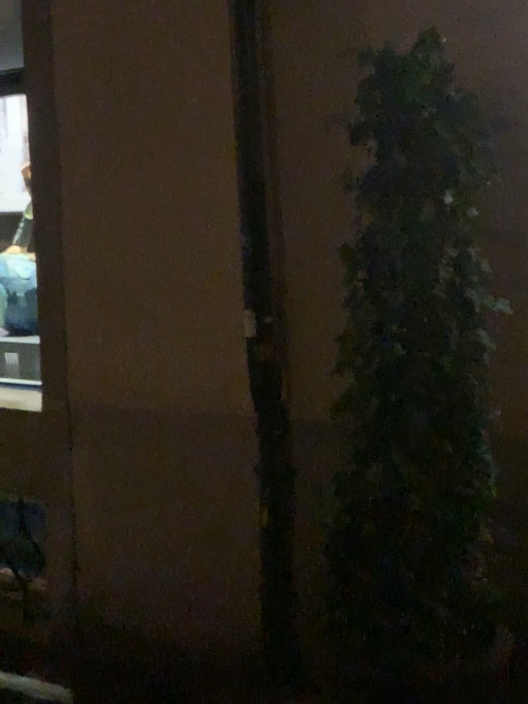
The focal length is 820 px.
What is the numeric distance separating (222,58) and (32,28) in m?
0.85

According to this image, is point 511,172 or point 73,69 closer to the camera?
point 511,172

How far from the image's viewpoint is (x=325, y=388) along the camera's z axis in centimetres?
286

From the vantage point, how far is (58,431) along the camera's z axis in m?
3.37

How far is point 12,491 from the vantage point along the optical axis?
11.8 feet

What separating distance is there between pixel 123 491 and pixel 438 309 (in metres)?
1.64

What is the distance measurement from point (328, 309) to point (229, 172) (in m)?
0.61

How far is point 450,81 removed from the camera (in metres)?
2.45

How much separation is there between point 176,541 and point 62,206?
4.53ft

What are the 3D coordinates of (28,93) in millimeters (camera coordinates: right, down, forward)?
(-941, -1035, 3223)

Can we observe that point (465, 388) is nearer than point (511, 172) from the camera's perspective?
Yes

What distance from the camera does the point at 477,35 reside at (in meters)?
2.49

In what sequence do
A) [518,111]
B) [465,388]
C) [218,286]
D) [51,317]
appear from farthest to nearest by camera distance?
[51,317] > [218,286] > [518,111] > [465,388]

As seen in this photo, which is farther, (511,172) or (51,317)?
(51,317)

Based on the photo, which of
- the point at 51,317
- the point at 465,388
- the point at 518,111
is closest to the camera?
the point at 465,388

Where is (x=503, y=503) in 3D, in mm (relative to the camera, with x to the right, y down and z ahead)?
(778, 490, 2676)

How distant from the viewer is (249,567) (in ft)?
10.2

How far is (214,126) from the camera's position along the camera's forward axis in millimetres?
2896

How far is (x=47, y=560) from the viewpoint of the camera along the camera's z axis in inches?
138

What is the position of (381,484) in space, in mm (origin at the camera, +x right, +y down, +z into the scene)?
(320, 358, 2237)

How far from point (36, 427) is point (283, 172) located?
1512mm

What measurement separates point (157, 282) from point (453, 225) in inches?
50.3

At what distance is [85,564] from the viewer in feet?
11.2
